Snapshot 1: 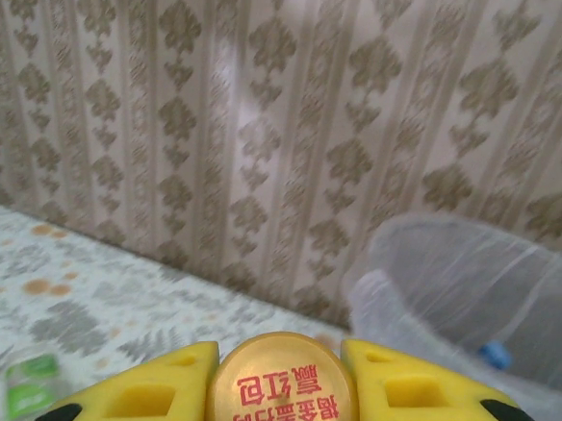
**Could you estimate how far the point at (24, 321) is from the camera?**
about 22.2 in

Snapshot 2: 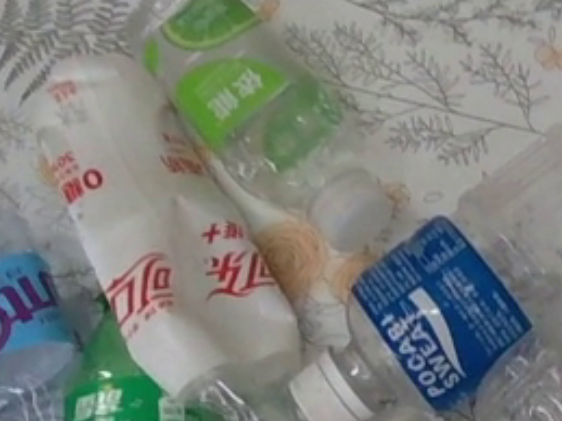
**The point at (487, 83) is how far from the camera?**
about 15.5 in

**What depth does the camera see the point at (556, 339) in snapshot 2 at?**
about 11.2 in

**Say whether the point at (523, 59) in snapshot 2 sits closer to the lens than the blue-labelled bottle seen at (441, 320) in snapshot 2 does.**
no

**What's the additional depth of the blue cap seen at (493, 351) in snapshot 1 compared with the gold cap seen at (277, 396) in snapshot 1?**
about 14.5 in

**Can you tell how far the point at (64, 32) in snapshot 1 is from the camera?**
about 23.5 in

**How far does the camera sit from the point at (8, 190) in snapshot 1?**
about 31.2 in

